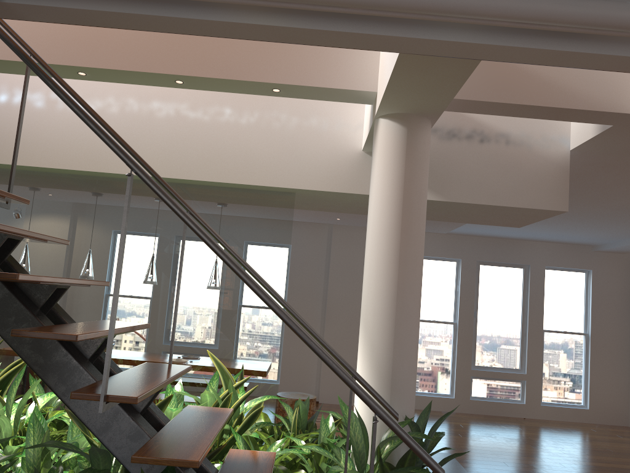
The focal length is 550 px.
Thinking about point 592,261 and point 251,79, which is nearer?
point 251,79

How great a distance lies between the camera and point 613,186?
4782 mm

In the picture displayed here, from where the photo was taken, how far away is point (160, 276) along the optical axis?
12.6ft

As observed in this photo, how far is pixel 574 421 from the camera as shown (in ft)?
27.2

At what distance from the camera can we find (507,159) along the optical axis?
12.6 feet

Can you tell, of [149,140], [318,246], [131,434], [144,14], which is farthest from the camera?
[318,246]

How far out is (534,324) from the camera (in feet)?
27.7

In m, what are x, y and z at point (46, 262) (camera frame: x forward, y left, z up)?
(3.86, 1.90, -0.18)

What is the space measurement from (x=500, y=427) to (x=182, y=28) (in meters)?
7.25

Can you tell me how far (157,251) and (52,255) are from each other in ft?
2.42

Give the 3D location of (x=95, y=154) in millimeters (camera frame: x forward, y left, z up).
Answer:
(3798, 1527, 568)

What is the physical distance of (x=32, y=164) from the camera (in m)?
3.78

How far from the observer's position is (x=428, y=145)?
3079 mm

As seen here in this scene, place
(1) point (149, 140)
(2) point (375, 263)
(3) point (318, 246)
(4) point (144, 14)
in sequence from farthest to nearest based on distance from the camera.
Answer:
(3) point (318, 246) > (1) point (149, 140) > (2) point (375, 263) > (4) point (144, 14)

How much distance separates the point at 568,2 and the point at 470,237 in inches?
293

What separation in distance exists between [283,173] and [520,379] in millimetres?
6226

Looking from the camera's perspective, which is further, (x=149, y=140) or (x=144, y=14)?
(x=149, y=140)

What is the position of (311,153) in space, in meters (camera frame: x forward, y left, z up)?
(3.83, 0.02, 0.58)

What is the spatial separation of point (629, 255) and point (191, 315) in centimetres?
752

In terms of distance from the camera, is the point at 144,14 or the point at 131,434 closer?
the point at 144,14

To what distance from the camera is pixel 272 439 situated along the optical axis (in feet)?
10.2

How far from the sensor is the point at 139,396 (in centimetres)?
163

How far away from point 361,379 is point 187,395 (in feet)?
4.29
